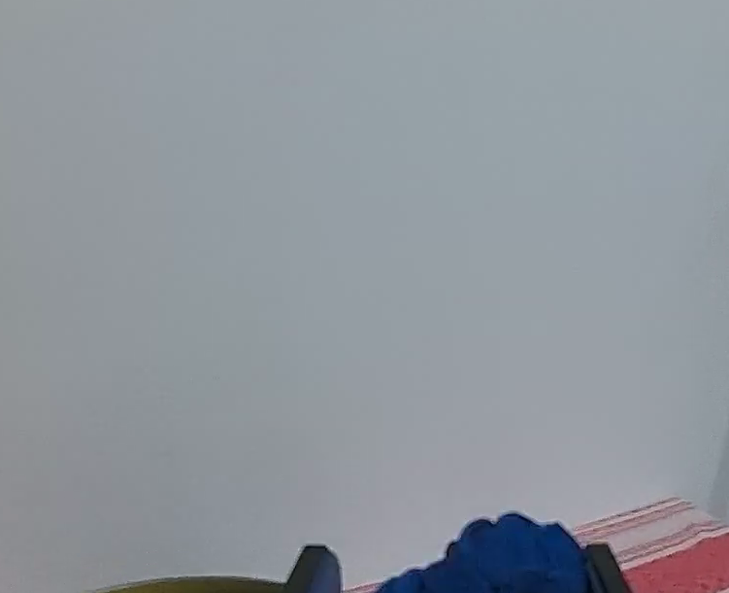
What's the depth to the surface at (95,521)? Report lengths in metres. 0.301
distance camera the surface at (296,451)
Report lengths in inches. 12.8
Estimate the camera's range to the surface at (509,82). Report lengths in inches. 13.3
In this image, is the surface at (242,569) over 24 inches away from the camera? No.
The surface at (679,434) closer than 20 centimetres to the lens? No.
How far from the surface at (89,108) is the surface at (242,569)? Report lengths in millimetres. 272
